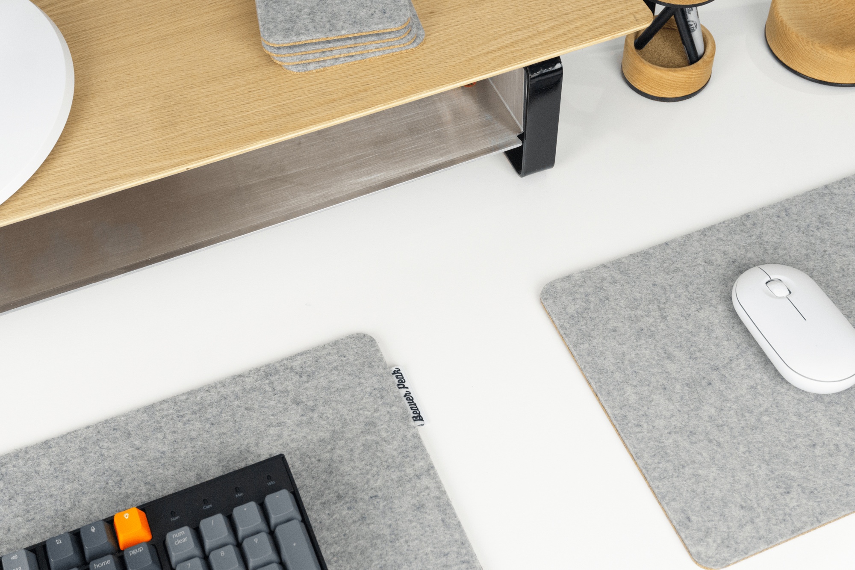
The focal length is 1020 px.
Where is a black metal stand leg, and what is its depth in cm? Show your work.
Pixel: (538, 118)
Opposite edges: (529, 174), (549, 59)
Apparent span = sqrt((549 - 529)**2 + (174 - 59)**2) = 117 px
True span ~ 8.8 cm
Depth = focal length * true span / apparent span = 1020 * 8.8 / 117 = 76.7 cm
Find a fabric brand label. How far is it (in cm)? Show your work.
Pixel: (408, 396)
Opposite edges: (394, 368), (420, 425)
Apparent span = sqrt((420 - 394)**2 + (425 - 368)**2) = 63 px
True span ~ 4.5 cm
Depth = focal length * true span / apparent span = 1020 * 4.5 / 63 = 72.9 cm
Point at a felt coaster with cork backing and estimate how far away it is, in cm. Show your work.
Pixel: (338, 42)
Opposite edges: (266, 52), (412, 28)
Apparent span = sqrt((412 - 266)**2 + (52 - 28)**2) = 148 px
True span ~ 9.6 cm
Depth = focal length * true span / apparent span = 1020 * 9.6 / 148 = 66.2 cm
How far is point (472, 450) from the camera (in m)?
0.701
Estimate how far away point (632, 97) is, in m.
0.864
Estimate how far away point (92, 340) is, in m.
0.761
